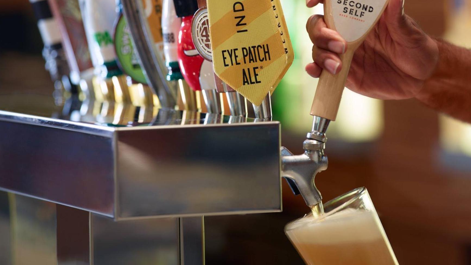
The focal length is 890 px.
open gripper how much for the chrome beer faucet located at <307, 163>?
4.4 centimeters
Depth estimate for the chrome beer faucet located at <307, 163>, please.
84.4 centimeters
